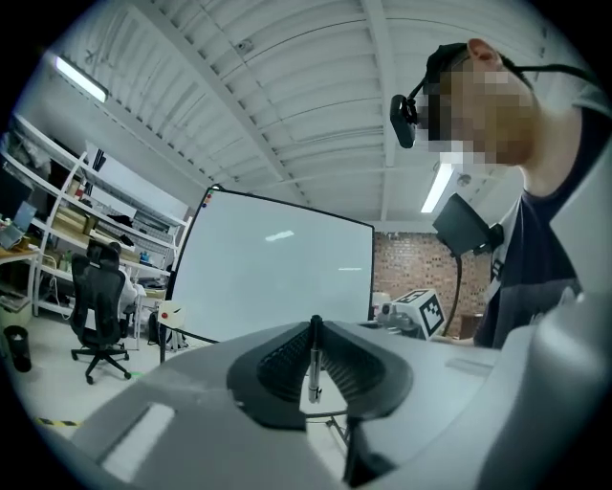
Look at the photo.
Looking through the camera, the spot at pixel (276, 190) is about 8 ft away.
The range from the camera to the spot at pixel (308, 239) is 3 ft.
The range from the camera to the spot at pixel (302, 150) is 5 ft.
Comparing the spot at pixel (393, 178) and the spot at pixel (242, 183), the smaller distance from the camera belongs to the spot at pixel (393, 178).
